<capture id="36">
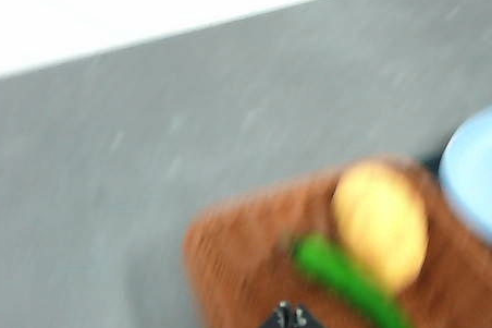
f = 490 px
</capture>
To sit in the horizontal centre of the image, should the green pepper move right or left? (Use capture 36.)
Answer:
left
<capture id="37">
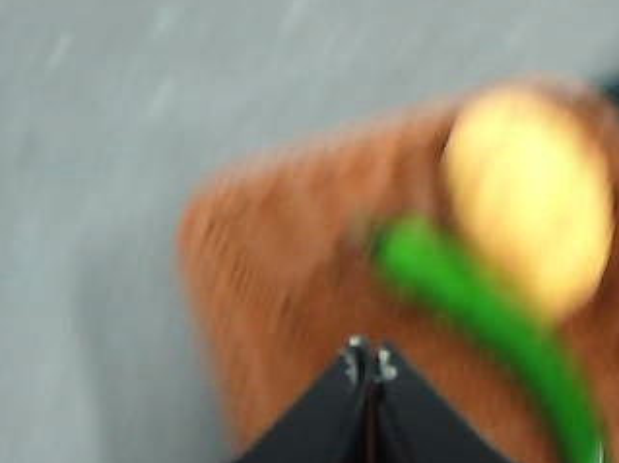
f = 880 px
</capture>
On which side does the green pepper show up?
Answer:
right
